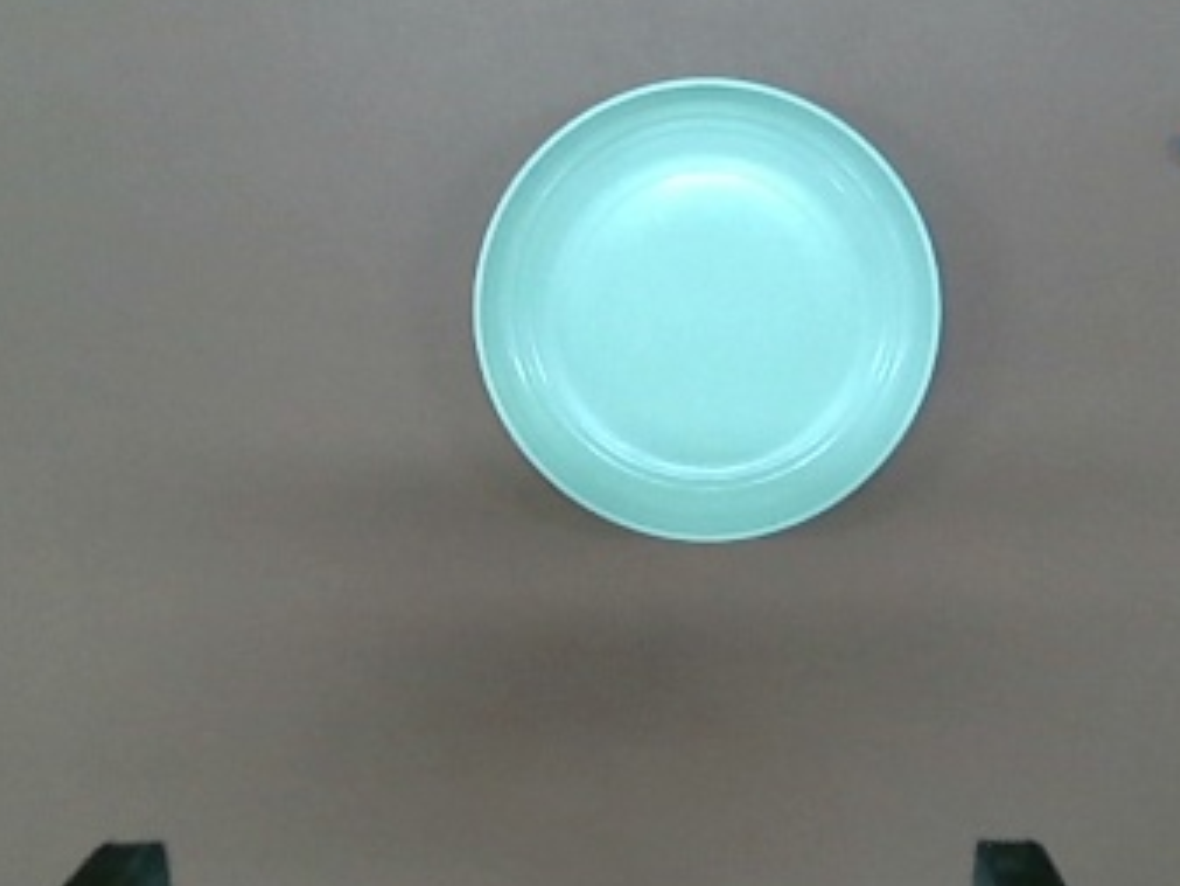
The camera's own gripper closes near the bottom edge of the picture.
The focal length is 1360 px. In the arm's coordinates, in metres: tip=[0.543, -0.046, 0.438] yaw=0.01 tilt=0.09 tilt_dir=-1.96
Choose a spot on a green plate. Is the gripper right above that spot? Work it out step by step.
Green plate: at (709, 274)
Going straight down, the gripper lands at: (674, 330)
Error right in the picture ≈ 0.015 m
Error up in the picture ≈ 0.024 m
Picture right, in the arm's axes = (cos(yaw), sin(yaw)) = (cos(0.01), sin(0.01)) = (1.000, 0.010)
Picture up, in the arm's axes = (-sin(yaw), cos(yaw)) = (-0.010, 1.000)
Move = error right × picture right + error up × picture up = 0.015 × (1.000, 0.010) + 0.024 × (-0.010, 1.000) = (0.015, 0.024) m
New position = tip + move = (0.543, -0.046) + (0.015, 0.024) = (0.558, -0.022) m
Length of the move = √(0.015² + 0.024²) = 0.028 m
Lined up (within 0.02 m)? 0.028 ≥ 0.02, so no
